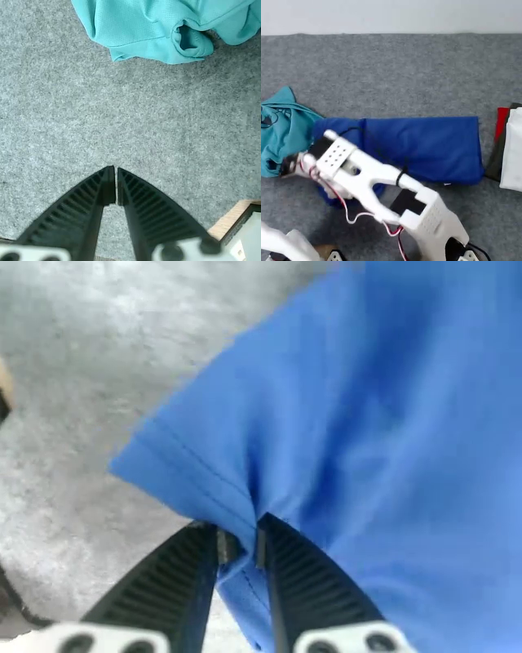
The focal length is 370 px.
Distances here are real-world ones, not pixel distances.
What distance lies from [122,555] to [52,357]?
0.323ft

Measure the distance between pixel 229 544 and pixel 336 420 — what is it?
0.054 m

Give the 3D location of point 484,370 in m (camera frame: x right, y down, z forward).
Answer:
(0.061, -0.025, 0.105)

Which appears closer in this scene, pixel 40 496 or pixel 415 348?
pixel 415 348

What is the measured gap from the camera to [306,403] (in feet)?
0.379

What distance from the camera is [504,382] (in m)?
0.106

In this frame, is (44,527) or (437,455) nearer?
(437,455)

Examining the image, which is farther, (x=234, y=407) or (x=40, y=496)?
(x=40, y=496)

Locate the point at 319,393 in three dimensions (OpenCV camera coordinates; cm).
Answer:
(1.6, -2.0, 11.4)

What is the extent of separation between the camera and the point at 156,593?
0.088 m

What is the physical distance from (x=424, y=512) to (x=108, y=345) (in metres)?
0.123

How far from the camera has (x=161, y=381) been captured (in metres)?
0.124

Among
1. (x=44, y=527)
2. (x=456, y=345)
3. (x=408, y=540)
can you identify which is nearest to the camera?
(x=456, y=345)

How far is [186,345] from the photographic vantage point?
0.116m

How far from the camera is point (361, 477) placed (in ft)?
0.419

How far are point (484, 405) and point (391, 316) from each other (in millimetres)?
40

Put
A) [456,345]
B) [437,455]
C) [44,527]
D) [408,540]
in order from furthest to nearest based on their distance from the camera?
[44,527], [408,540], [437,455], [456,345]

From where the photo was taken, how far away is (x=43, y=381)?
0.129m

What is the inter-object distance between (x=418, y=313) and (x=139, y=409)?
94mm

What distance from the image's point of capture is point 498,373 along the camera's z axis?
4.13 inches

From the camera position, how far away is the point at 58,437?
0.468 feet

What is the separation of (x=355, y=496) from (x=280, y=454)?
0.032m

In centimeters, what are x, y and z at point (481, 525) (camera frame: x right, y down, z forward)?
(7.8, 2.5, 13.5)
